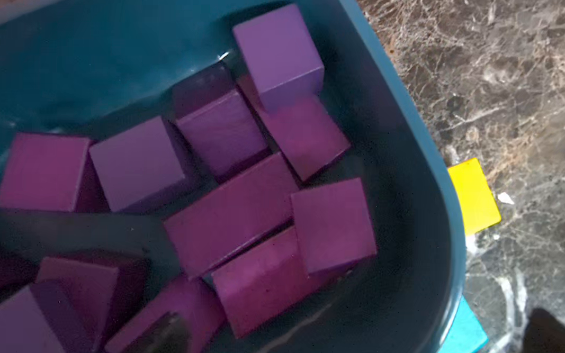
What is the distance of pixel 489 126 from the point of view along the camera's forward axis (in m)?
0.181

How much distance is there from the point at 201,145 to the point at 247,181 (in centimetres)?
2.5

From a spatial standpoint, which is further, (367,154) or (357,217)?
(367,154)

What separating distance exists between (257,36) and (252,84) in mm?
30

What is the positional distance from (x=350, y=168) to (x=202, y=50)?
94mm

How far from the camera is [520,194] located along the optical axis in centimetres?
17.6

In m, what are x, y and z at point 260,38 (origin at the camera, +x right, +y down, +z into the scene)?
(-0.009, -0.055, 0.149)

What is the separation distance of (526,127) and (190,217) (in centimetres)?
18.1

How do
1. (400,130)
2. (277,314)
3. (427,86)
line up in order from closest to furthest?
(400,130) → (277,314) → (427,86)

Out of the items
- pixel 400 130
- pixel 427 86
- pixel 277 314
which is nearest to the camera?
pixel 400 130

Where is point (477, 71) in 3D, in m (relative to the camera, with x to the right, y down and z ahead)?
(0.113, -0.057, 0.184)

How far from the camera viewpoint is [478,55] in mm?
185

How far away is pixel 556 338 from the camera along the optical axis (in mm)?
77

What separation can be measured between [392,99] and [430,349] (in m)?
0.078

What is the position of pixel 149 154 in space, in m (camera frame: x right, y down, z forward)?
(-0.053, -0.010, 0.162)

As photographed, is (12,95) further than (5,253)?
No

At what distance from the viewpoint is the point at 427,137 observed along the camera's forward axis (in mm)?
118

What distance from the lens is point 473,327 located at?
6.32 inches

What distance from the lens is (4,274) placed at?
0.568 feet

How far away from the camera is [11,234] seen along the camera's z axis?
0.195 m

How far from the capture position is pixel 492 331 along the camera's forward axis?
0.172m

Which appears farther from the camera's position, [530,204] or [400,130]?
[530,204]

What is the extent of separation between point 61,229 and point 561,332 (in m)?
0.201
